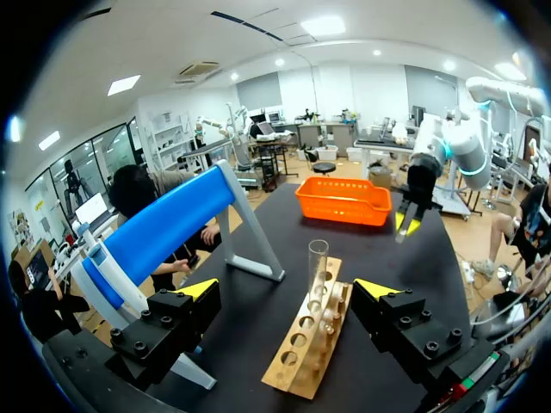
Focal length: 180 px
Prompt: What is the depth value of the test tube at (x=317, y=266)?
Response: 185 mm.

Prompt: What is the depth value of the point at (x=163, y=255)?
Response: 194 mm.

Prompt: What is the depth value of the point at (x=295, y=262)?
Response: 437 mm.

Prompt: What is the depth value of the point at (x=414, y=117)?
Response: 3434 mm.

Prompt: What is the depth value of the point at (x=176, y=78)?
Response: 2680 mm.

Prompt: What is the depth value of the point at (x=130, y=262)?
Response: 155 mm.

